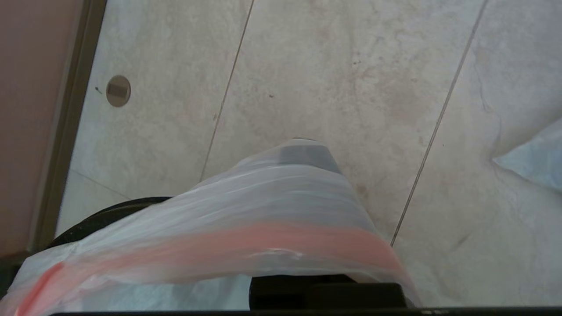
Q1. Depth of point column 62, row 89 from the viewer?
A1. roughly 52.0 cm

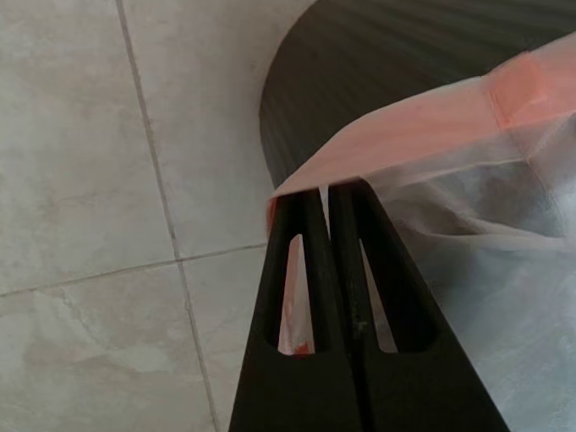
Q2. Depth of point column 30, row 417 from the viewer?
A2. roughly 45.6 cm

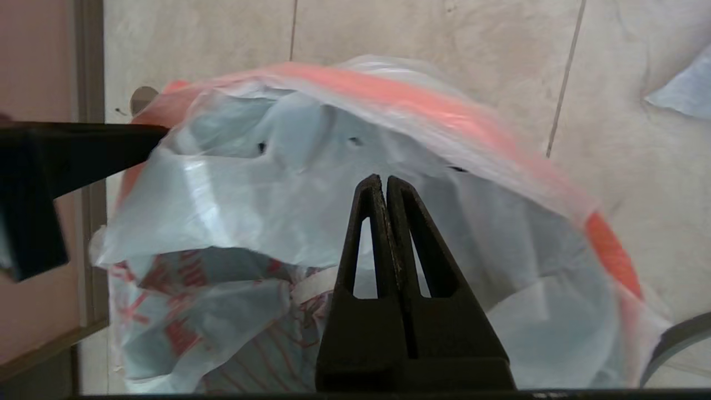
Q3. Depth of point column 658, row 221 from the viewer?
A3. roughly 34.6 cm

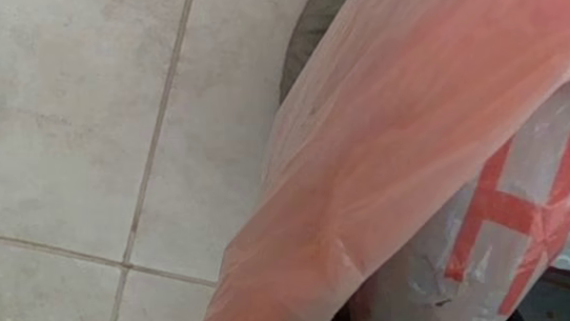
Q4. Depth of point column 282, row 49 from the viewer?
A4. roughly 35.2 cm

